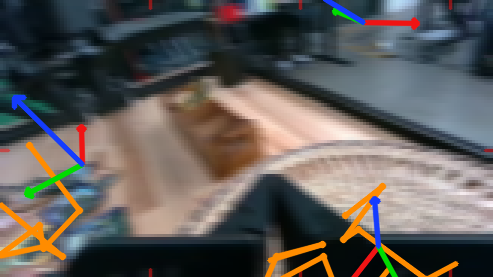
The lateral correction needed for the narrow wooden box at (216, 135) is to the left.
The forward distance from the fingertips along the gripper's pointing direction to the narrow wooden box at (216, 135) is 19.4 cm.
